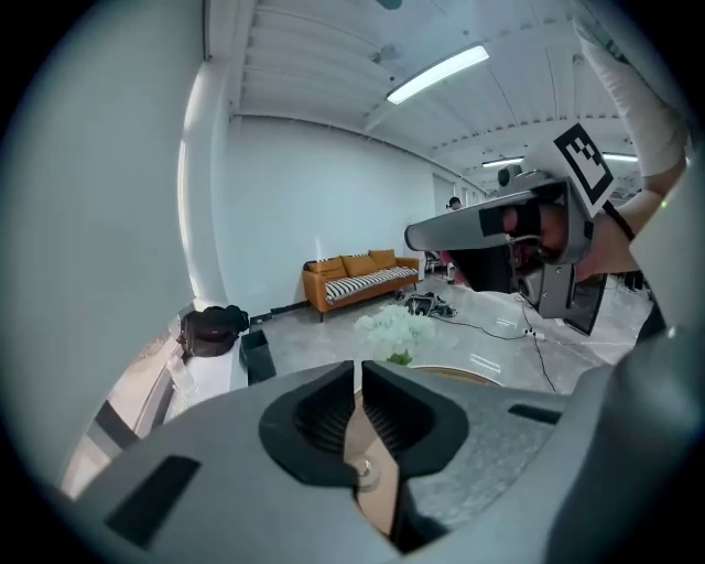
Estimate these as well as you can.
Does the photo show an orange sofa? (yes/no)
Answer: Yes
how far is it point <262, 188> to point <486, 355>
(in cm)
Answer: 305 cm
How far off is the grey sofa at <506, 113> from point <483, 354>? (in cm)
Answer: Not in frame
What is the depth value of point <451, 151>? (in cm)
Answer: 288 cm
